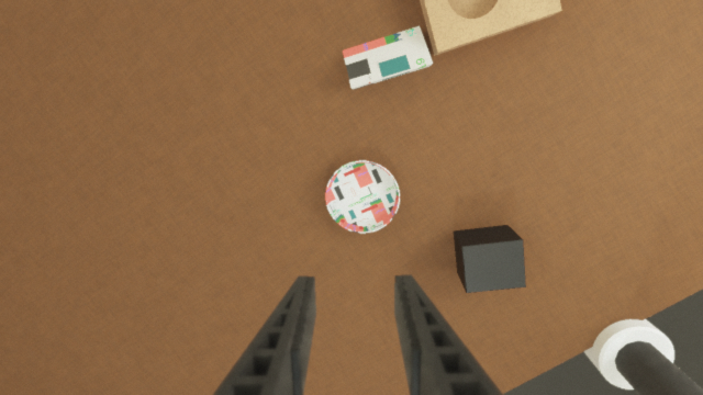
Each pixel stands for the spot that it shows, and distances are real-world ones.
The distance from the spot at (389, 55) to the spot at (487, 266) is 26 cm.
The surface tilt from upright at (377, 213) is 90°.
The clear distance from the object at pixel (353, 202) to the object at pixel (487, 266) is 8 cm.
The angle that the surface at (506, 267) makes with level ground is 0°.
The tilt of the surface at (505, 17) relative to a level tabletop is 0°.
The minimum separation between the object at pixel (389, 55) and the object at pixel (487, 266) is 20 cm.
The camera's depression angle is 76°.
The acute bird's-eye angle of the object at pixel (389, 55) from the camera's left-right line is 16°.
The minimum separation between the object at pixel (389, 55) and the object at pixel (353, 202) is 8 cm.
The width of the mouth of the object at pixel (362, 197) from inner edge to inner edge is 9 cm.
